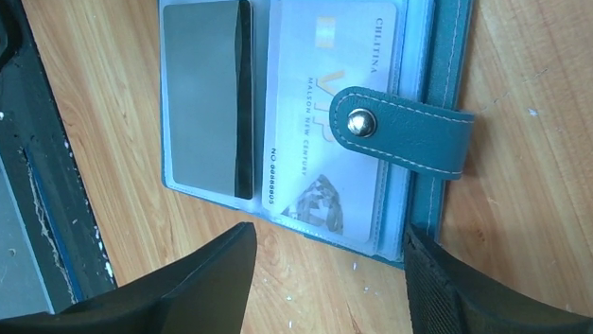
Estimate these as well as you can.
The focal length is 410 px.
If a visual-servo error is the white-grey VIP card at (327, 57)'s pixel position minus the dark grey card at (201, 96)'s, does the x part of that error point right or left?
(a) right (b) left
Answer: a
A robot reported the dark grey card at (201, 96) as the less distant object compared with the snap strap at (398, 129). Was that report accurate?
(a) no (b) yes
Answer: a
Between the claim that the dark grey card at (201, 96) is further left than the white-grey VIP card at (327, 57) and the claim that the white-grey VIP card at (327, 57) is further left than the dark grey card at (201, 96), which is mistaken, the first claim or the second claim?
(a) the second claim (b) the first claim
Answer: a
